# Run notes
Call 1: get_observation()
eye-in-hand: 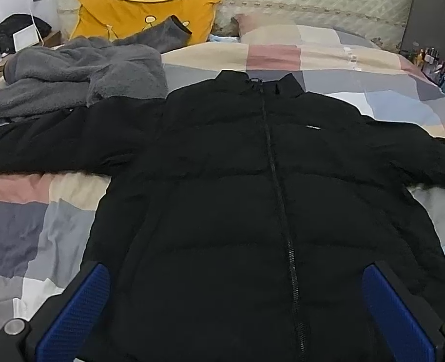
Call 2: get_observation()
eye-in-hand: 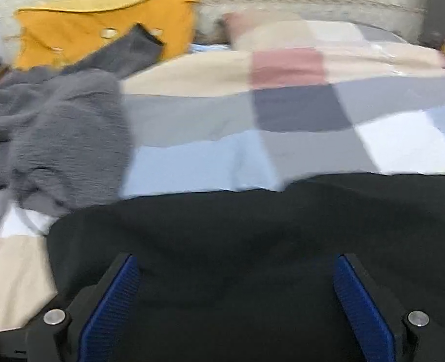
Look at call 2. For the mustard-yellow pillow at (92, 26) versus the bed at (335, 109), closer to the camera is the bed.
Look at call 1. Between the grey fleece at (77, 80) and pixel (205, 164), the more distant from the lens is the grey fleece at (77, 80).
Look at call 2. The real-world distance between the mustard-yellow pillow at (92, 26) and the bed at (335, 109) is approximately 0.74 meters.
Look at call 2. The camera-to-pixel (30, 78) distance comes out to 0.60 meters.
